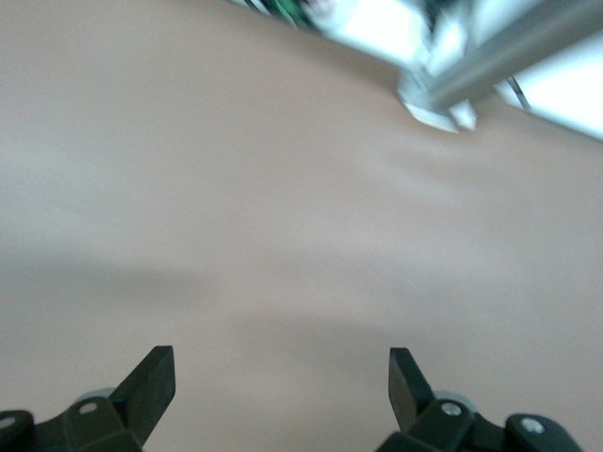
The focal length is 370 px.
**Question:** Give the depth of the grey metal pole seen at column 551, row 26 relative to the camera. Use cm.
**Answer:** 22.2 cm

